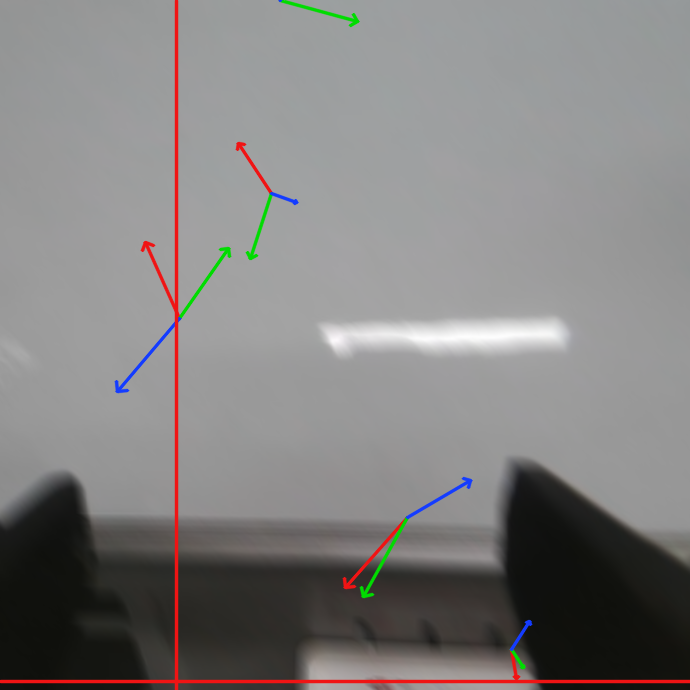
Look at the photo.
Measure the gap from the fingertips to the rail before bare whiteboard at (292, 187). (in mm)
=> The distance from the fingertips to the rail before bare whiteboard at (292, 187) is 260 millimetres.
